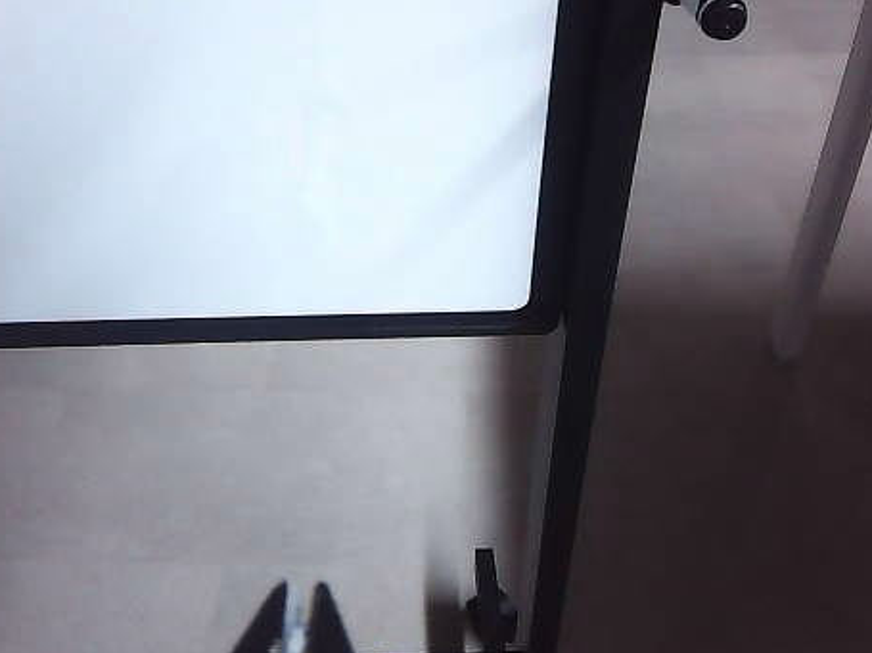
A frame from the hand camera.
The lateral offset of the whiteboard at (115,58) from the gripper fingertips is 10.9 cm to the left.
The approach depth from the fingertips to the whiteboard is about 28.8 cm.
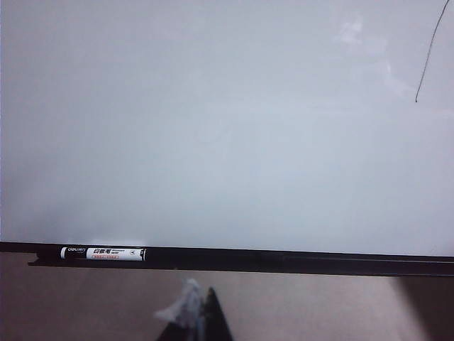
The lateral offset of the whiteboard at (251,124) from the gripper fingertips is 2.8 cm to the right.
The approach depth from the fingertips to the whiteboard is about 29.9 cm.
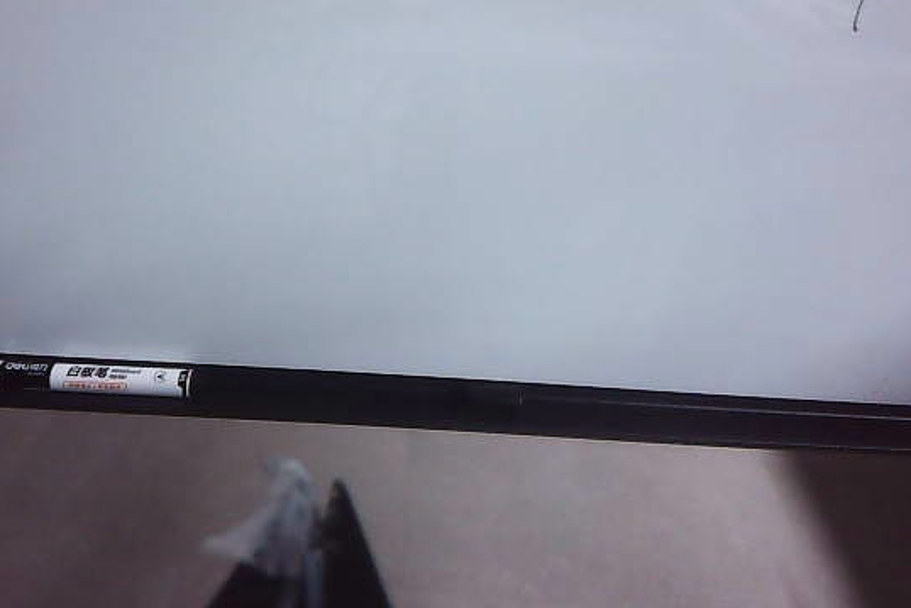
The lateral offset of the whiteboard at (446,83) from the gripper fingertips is 3.4 cm to the right.
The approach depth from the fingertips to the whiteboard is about 29.8 cm.
